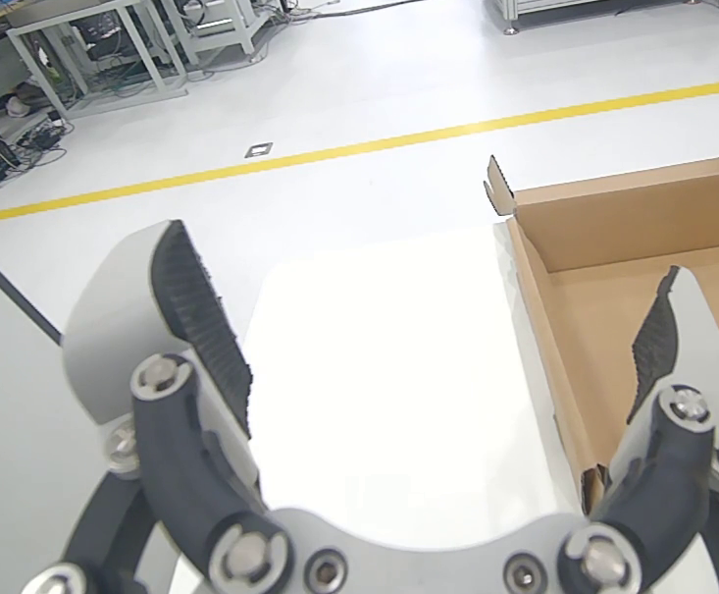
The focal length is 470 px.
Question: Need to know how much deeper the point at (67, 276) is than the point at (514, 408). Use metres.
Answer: Around 1.62 m

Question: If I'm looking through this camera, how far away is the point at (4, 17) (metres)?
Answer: Around 3.09 m

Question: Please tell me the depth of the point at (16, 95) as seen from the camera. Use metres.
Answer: Around 3.57 m

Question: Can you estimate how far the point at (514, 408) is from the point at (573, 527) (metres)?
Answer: Around 0.28 m

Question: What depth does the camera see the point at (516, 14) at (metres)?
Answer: Around 2.58 m

